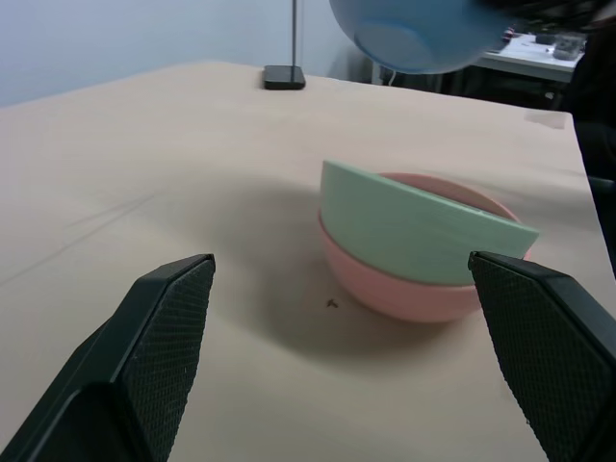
[INFO] distance the spot at pixel [158, 343] to the pink bowl located at [404, 295]: 6.3 in
[INFO] distance the spot at pixel [177, 231] to the spot at pixel [151, 218]: 1.4 in
[INFO] distance the spot at pixel [158, 308] to the spot at pixel [360, 310]: 7.5 in
[INFO] distance the spot at pixel [178, 245] to the spot at pixel [505, 269]: 10.1 in
[INFO] lens-to-pink bowl located at [404, 295] distance: 8.1 in
[INFO] closer to viewer the spot at pixel [505, 269] vs the spot at pixel [151, 218]: the spot at pixel [505, 269]
[INFO] the spot at pixel [158, 343] camera range: 2.6 in
[INFO] the spot at pixel [177, 231] range from camera: 12.3 in
